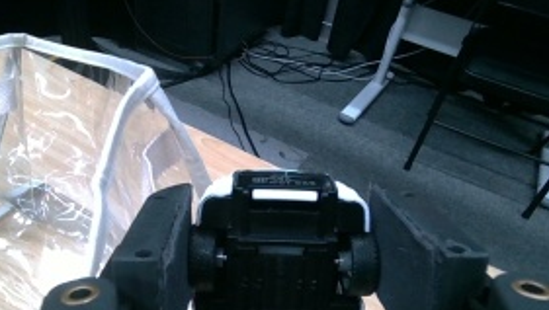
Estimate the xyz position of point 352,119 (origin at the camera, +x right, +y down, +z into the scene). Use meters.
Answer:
(0.318, -0.141, 1.787)

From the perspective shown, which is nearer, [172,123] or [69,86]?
[172,123]

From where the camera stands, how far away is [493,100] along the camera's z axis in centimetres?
206.9

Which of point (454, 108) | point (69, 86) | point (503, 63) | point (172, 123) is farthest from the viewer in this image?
point (454, 108)

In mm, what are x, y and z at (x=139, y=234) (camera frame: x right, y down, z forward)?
(-25, 15, 77)

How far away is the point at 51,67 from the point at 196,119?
4.287ft

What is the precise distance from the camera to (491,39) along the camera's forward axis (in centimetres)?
156.9

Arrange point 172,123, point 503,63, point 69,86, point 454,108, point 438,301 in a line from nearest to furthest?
point 438,301, point 172,123, point 69,86, point 503,63, point 454,108

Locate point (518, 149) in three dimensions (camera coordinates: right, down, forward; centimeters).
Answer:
(102.5, -2.1, 186.0)

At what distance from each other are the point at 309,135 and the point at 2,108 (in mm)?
1418

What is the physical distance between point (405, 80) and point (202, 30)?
1039 millimetres

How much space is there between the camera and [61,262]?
0.353 meters

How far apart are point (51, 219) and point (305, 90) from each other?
1.639 meters

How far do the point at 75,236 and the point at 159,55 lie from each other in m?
1.569

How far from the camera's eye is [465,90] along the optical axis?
2.151 meters

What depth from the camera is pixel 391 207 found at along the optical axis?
9.0 cm

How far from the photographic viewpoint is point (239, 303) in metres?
0.092

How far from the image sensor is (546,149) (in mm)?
1778

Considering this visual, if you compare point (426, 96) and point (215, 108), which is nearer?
point (215, 108)

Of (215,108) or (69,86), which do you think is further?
(215,108)

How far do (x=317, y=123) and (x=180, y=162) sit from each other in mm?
1535

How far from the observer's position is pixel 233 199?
0.095 m

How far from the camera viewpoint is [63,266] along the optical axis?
35.2 centimetres
